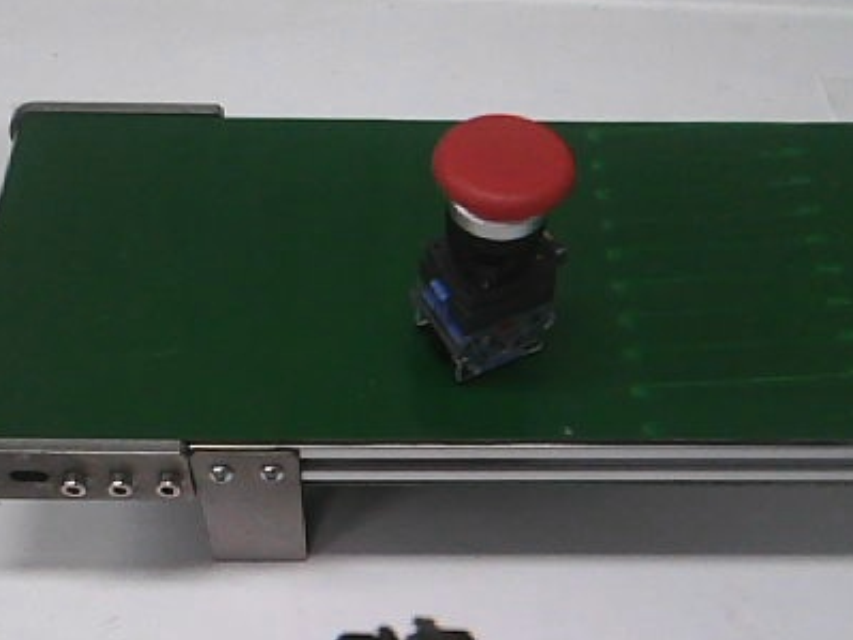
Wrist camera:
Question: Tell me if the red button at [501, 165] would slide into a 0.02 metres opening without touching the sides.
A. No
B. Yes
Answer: A. No

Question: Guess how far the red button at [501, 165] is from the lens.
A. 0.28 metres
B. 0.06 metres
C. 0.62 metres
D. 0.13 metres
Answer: A. 0.28 metres

